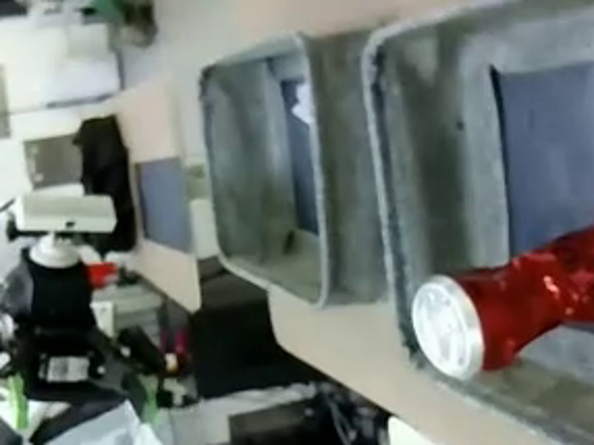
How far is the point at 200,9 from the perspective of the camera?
12.144 ft

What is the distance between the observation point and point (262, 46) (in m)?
0.65

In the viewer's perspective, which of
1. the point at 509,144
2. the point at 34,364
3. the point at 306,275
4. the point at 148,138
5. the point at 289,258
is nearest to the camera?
the point at 509,144

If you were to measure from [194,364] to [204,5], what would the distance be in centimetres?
231.3

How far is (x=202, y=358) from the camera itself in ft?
6.07

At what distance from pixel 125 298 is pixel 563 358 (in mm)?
1922

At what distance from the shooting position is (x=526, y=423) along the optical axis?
0.38 metres

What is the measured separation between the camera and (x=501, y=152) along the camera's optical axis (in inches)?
18.99

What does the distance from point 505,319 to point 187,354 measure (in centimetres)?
159.5

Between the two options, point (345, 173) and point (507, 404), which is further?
point (345, 173)

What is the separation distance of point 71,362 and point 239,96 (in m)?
0.38

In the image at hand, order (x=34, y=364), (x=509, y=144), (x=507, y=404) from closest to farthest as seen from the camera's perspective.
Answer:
(x=507, y=404), (x=509, y=144), (x=34, y=364)

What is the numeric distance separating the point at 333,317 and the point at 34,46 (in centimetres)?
516.6

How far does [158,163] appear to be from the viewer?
201.5 centimetres

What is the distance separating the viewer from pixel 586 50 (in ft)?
1.30

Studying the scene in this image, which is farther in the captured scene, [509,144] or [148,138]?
[148,138]

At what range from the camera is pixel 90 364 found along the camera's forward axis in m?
0.56

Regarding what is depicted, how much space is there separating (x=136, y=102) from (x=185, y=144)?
0.38m

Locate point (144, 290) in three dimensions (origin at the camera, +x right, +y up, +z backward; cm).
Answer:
(-46.0, -20.2, -226.5)

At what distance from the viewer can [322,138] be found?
1.843 ft

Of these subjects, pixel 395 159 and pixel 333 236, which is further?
pixel 333 236

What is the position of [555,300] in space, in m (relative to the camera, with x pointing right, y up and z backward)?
(0.128, -0.036, -0.360)

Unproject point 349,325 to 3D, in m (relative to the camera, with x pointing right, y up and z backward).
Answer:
(0.054, -0.102, -0.756)
